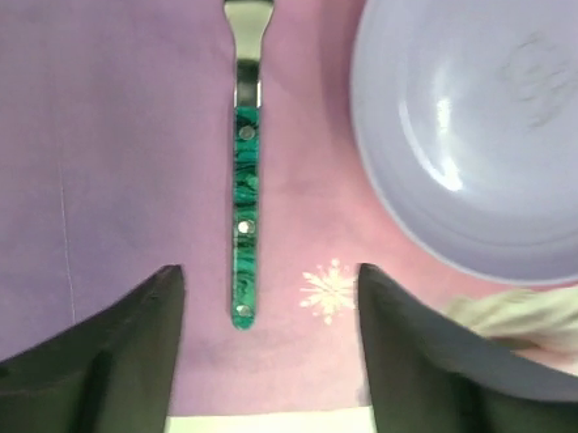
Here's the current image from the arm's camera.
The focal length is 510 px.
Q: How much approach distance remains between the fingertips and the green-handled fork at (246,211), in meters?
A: Ignoring sideways offset, the green-handled fork at (246,211) is ahead of the fingertips along the tool axis by 0.080 meters.
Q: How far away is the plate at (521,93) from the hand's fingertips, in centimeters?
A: The distance from the fingertips to the plate at (521,93) is 18.0 centimeters.
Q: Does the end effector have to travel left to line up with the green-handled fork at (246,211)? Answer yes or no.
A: Yes.
